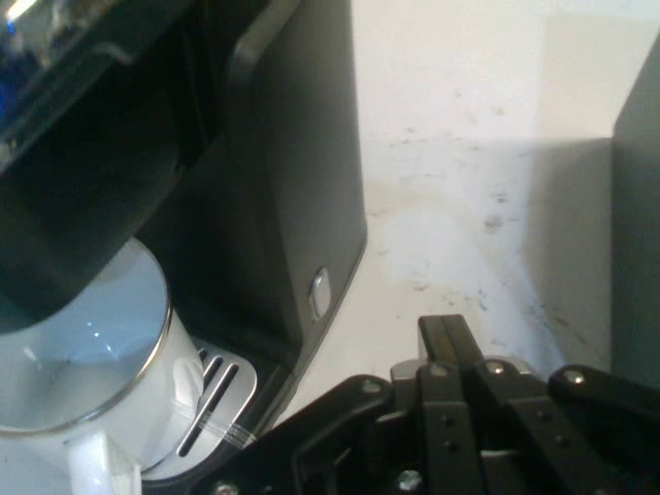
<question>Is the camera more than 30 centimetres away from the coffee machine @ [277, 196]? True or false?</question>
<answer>False</answer>
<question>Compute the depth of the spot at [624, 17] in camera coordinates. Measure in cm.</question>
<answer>About 47.5 centimetres</answer>
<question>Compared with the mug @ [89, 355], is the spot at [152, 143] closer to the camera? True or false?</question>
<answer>True</answer>
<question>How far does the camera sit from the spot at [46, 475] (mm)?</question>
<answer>About 297 millimetres</answer>
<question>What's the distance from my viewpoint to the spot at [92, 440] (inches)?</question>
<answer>About 8.7 inches</answer>
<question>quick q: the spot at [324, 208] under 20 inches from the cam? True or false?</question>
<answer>True</answer>
